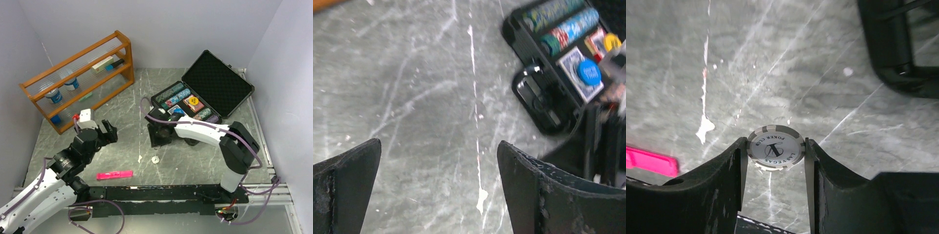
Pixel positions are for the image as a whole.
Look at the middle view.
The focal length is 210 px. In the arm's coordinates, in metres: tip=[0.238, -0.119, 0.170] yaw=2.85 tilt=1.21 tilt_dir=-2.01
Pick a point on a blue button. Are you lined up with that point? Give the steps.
Blue button: pixel (588, 72)
Where the gripper would land if lowered straight down: (399, 161)
Error right in the image ≈ 0.299 m
Error up in the image ≈ 0.158 m
Image right, in the arm's axes = (cos(yaw), sin(yaw)) = (cos(2.85), sin(2.85)) = (-0.958, 0.287)
Image up, in the arm's axes = (-sin(yaw), cos(yaw)) = (-0.287, -0.958)
Move = error right × image right + error up × image up = 0.299 × (-0.958, 0.287) + 0.158 × (-0.287, -0.958) = (-0.332, -0.066) m
Target = tip + move = (0.238, -0.119) + (-0.332, -0.066) = (-0.094, -0.185) m
Distance to move = √((-0.332)² + (-0.066)²) = 0.338 m
Lined up (within 0.02 m)? 0.338 ≥ 0.02, so no
